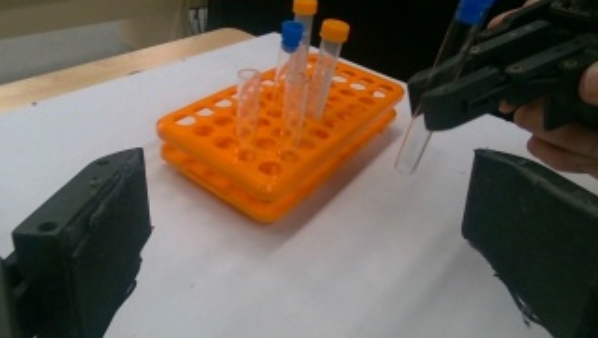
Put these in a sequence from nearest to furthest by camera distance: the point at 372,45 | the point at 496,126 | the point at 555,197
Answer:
1. the point at 555,197
2. the point at 496,126
3. the point at 372,45

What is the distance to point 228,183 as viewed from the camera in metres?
0.310

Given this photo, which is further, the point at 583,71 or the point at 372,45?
the point at 372,45

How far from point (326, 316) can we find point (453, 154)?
0.844 feet

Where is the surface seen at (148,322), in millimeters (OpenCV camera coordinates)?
(-89, 91, 234)

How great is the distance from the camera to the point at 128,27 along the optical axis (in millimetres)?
2072

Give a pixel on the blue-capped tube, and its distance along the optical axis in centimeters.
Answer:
(445, 71), 22.1 centimeters

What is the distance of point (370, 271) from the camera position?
0.295 m

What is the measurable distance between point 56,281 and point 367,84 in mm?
405

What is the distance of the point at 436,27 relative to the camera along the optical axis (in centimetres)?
111.5

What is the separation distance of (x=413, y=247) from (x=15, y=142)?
35.5 cm

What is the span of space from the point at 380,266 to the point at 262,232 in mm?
90

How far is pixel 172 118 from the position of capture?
32.5 cm

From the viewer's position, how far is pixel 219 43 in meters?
0.653

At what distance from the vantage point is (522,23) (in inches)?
9.78

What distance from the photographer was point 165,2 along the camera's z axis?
1.767 m

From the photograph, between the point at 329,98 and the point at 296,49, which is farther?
the point at 329,98

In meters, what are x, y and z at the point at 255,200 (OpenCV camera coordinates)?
(-0.033, 0.024, 0.300)
